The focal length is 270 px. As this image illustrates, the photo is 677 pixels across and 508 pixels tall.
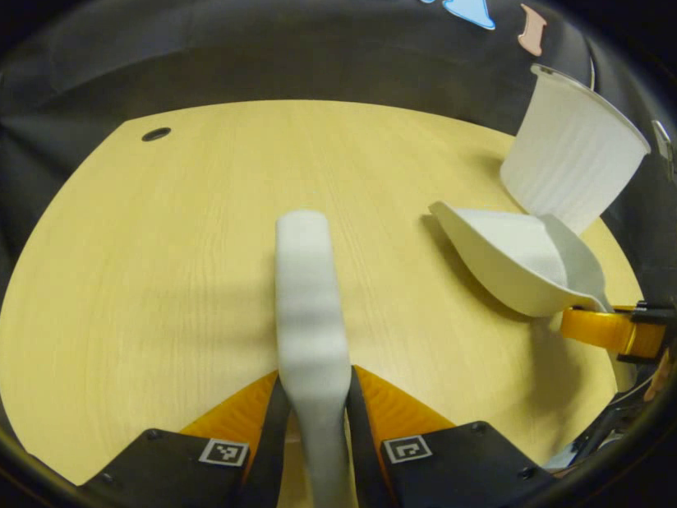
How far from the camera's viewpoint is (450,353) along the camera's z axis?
0.174m

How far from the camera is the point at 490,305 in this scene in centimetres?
20.4

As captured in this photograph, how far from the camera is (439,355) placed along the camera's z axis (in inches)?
6.79

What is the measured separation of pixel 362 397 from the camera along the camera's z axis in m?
0.107

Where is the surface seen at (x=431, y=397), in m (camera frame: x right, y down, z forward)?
(0.070, 0.115, 0.152)

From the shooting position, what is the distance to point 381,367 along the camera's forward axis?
0.533 ft

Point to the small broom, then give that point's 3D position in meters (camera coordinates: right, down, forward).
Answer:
[311,318], at (-0.012, 0.034, 0.118)

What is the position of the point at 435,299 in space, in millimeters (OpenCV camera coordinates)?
(79, 42, 200)

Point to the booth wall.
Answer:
[248,63]

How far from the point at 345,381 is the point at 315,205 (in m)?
0.179

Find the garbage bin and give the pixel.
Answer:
[572,154]

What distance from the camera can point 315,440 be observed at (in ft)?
0.306

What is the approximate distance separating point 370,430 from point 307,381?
0.126 ft

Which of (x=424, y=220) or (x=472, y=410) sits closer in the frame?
(x=472, y=410)

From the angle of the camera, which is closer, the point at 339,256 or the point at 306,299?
the point at 306,299

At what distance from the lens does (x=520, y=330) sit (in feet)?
0.633

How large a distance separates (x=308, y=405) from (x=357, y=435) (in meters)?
0.030

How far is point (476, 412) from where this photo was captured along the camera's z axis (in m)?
0.145

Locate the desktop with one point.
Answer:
(149, 285)

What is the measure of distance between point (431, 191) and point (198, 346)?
0.286 m

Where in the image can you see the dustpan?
[518,260]
